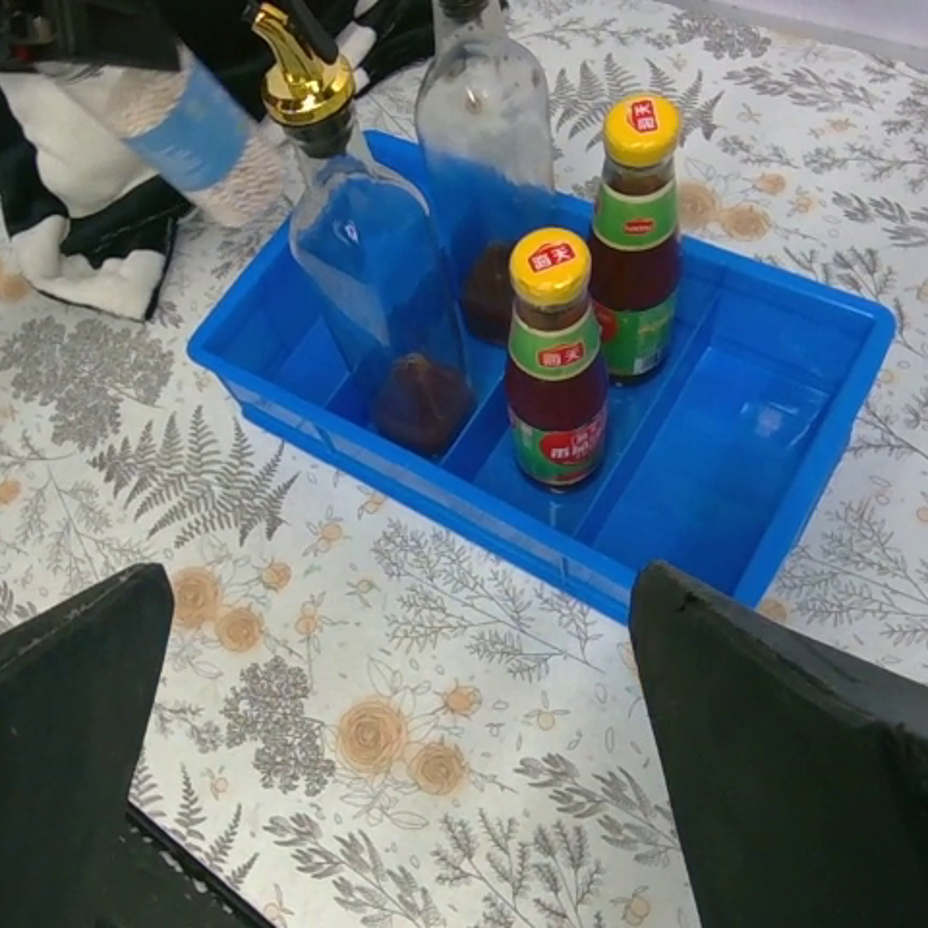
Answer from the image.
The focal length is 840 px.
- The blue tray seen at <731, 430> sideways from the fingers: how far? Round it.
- 20 cm right.
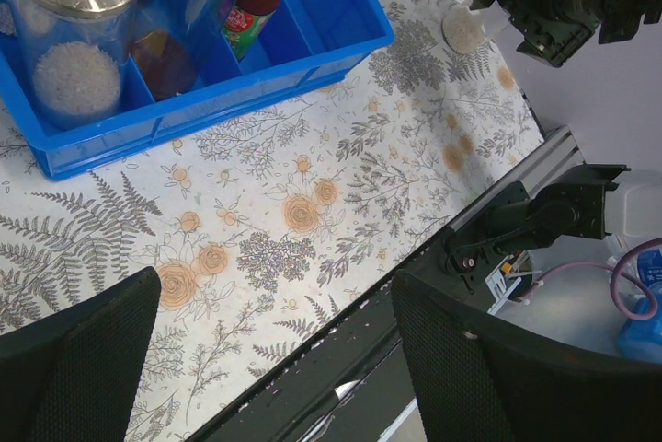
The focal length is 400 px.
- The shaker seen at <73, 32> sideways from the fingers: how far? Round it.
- 11 cm left.
